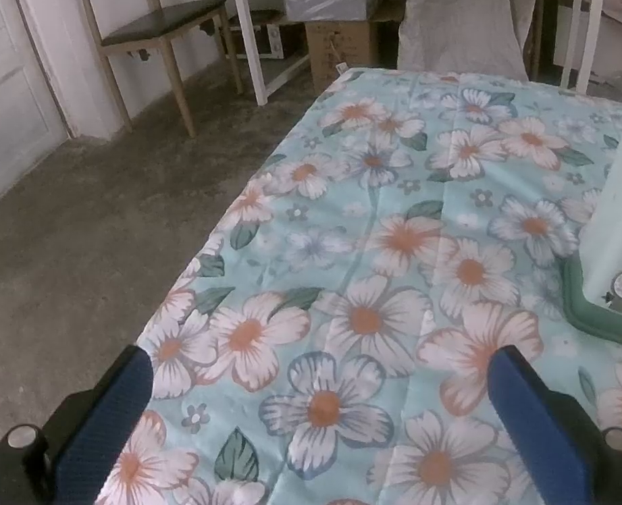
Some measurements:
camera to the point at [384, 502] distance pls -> Roughly 0.171 metres
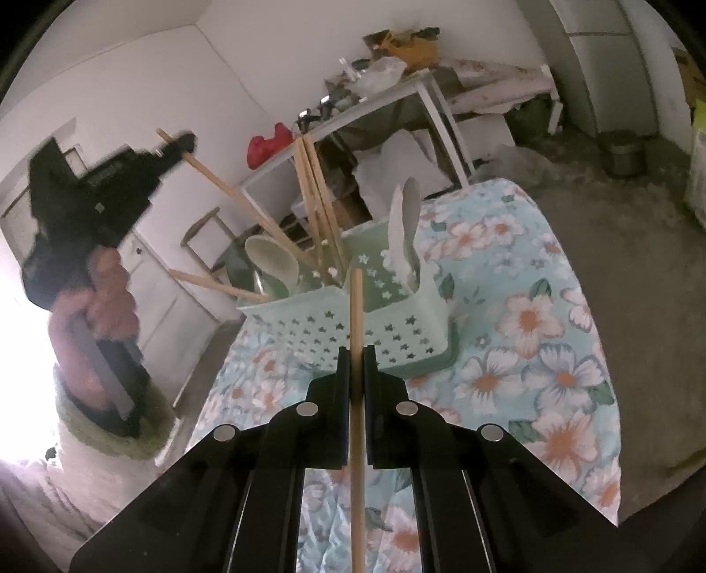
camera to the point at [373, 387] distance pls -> Roughly 0.089 metres
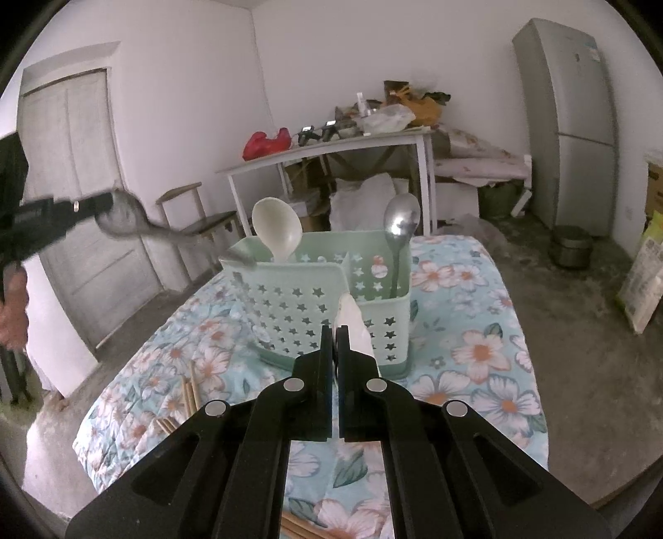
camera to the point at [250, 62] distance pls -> Roughly 1.869 metres
